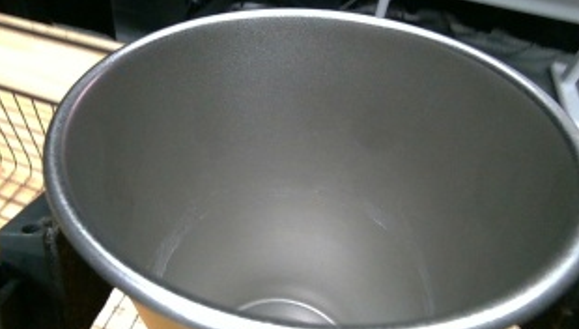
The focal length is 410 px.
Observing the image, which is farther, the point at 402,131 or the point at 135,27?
the point at 135,27

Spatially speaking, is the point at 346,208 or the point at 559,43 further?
the point at 559,43

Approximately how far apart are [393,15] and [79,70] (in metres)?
1.721

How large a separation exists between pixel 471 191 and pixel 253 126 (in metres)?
0.056

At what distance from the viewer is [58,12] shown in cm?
134.9

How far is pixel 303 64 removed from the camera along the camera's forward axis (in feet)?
0.341

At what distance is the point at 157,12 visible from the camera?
4.382 ft

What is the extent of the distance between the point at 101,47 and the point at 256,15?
331 mm

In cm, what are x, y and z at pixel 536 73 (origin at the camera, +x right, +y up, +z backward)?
(95.0, 35.1, -163.0)

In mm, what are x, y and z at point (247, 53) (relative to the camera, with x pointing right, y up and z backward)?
(-10, 27, -99)

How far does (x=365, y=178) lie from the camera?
11.8 cm

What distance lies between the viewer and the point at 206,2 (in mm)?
1599

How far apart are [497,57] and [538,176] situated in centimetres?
185.5

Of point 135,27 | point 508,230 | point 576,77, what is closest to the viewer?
point 508,230

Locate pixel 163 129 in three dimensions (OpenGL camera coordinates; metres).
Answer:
(-0.029, 0.008, -0.092)

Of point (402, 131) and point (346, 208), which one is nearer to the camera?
point (402, 131)

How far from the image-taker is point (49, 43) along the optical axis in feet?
1.236

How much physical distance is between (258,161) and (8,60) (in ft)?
1.159

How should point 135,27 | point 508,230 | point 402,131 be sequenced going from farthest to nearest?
point 135,27 → point 402,131 → point 508,230

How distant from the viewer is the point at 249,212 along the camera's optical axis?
0.128m

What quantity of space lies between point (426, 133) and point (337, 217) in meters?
0.042

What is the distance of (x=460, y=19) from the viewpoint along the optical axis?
1.876 meters

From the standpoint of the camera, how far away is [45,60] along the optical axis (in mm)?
357
